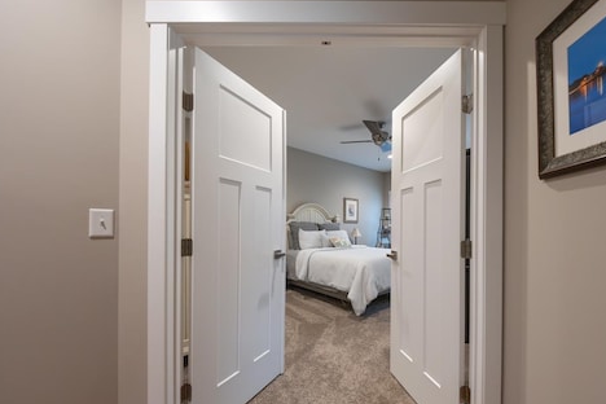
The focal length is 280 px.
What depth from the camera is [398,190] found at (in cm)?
186

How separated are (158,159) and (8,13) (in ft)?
2.10

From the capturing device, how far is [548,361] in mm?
768

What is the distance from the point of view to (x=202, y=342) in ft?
4.61

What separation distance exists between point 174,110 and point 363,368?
1995 millimetres

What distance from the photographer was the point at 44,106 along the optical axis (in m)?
1.25

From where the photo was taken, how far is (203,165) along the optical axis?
1486 millimetres

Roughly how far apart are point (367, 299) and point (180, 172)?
2514 millimetres

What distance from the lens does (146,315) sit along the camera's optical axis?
129cm

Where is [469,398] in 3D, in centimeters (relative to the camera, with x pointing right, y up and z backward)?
(77, -90, -110)

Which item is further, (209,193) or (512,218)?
(209,193)

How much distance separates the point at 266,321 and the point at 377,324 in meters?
1.57

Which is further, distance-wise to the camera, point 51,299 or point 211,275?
point 211,275

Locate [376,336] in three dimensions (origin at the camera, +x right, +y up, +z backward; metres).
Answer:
(0.73, -1.31, -2.53)

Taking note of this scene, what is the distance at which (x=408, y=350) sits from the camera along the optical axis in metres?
1.60

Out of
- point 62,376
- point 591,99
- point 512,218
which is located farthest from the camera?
point 62,376

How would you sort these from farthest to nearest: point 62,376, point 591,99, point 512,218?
point 62,376
point 512,218
point 591,99

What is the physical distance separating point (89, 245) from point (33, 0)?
915mm

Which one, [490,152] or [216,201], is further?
[216,201]

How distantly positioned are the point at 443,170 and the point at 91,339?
1734mm

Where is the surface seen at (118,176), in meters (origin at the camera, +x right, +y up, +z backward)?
(-0.76, 0.09, -1.36)

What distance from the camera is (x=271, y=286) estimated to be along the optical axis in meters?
1.87

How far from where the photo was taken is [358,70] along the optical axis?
2706mm
